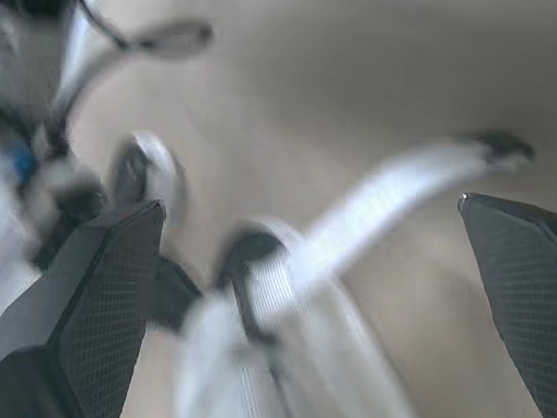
* **the spot at pixel column 171, row 88 depth beyond the spot at pixel column 367, row 309 (cm):** 17.5
* **farthest of the spot at pixel column 543, row 363 and the spot at pixel column 144, row 151:** spot at pixel column 144, row 151
* **additional distance the spot at pixel column 302, row 207 beyond the spot at pixel column 529, row 257 (cm):** 16.0
